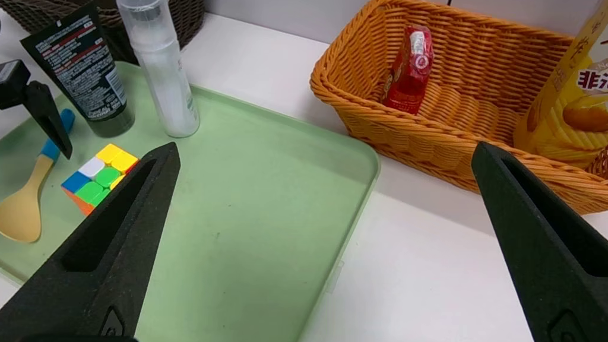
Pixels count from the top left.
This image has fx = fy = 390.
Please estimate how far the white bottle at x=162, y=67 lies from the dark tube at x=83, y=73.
About 8.7 cm.

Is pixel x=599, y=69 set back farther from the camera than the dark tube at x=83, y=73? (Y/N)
N.

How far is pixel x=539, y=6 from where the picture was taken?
About 39.2 cm.

